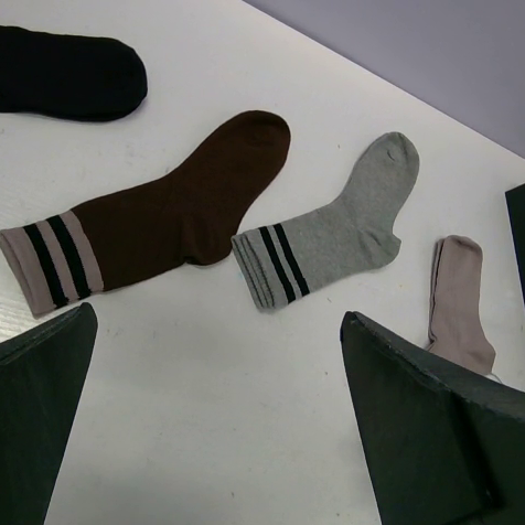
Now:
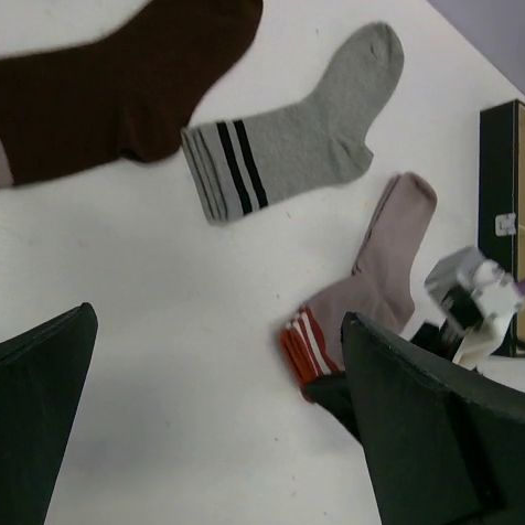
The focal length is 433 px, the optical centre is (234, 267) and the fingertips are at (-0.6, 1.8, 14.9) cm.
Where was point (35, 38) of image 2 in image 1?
[120, 181]
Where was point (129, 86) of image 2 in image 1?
[188, 208]
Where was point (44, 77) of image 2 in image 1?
[126, 208]
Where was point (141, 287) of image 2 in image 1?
[203, 368]
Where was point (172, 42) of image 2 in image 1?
[220, 171]
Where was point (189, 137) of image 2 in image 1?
[237, 242]
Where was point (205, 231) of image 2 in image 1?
[256, 317]
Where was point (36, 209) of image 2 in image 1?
[121, 307]
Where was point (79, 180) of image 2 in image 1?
[153, 283]
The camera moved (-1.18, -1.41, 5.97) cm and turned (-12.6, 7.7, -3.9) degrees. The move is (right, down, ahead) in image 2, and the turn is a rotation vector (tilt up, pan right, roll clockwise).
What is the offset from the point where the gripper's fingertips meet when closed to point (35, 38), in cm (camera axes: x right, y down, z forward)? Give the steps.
Match in image 1: (120, 181)
Lens distortion: small, but the point shifts too little to triangulate reliably
Depth ≈ 28.7 cm
Right of the camera ≈ -13.3 cm
Down from the camera ≈ -15.4 cm
Offset = (right, down, depth) − fingertips = (-13.3, -15.4, 28.7) − (-0.6, 1.8, 14.9) = (-12.7, -17.2, 13.8) cm
Between the fingers? no
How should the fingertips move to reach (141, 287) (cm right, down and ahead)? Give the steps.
Match in image 1: (203, 368)
Lens distortion: small
Corrected for the turn = (203, 368) rotated by (12.6, -7.7, 3.9) degrees = (141, 268)
Parallax in y = 268 − 287 = -19 px
Pixels from centre = 268 − 267 = 1 px
Depth = (focal length × move down − pixels from centre × move ahead) ÷ parallax = (433 × (-1.41) − 1 × 5.97) ÷ (-19) = (-610.53 − 5.97) ÷ (-19) = -616.5 ÷ (-19) = 32.4 cm
Right of the camera = (x − centre x) × depth ÷ focal length = (141 − 234) × 32.4 ÷ 433 = -7.0 cm
Down from the camera = (y − centre y) × depth ÷ focal length = (287 − 267) × 32.4 ÷ 433 = 1.5 cm
Offset = (right, down, depth) − fingertips = (-7.0, 1.5, 32.4) − (-0.6, 1.8, 14.9) = (-6.4, -0.3, 17.5) cm
Between the fingers? no
